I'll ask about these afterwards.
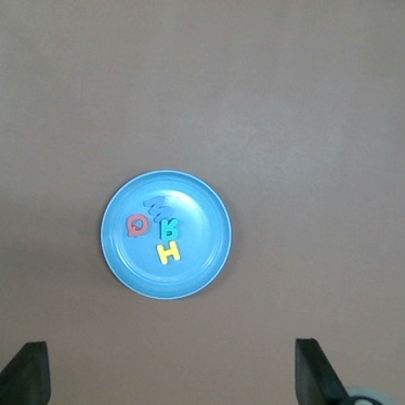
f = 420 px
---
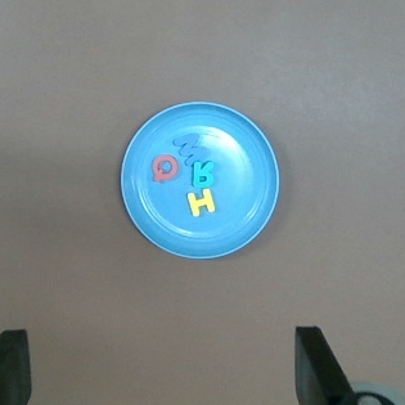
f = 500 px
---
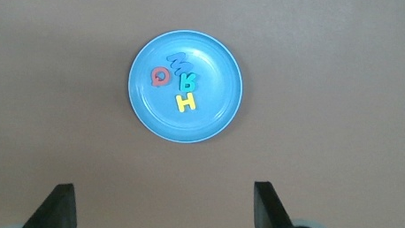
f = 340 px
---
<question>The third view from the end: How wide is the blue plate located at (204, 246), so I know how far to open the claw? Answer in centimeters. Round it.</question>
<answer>20</answer>
